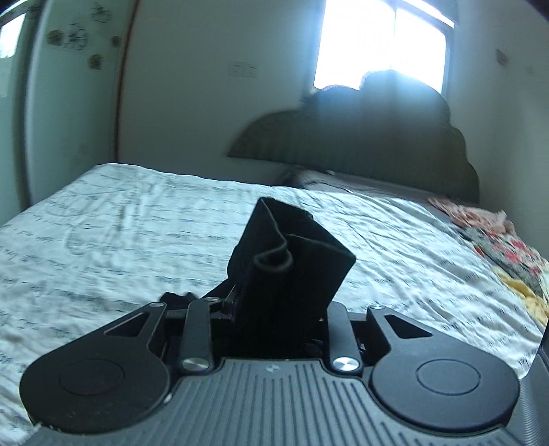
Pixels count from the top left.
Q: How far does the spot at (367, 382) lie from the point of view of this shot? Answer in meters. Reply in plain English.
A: The spot at (367, 382) is at a depth of 0.055m.
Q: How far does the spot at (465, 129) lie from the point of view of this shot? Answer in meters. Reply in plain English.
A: The spot at (465, 129) is at a depth of 1.517m.
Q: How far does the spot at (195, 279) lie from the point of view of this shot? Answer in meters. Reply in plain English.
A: The spot at (195, 279) is at a depth of 0.372m.
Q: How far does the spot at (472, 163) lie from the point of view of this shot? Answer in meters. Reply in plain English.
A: The spot at (472, 163) is at a depth of 1.633m.
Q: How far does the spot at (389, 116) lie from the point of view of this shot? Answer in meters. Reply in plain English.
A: The spot at (389, 116) is at a depth of 1.408m.
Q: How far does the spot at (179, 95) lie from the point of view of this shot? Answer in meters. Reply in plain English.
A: The spot at (179, 95) is at a depth of 1.283m.
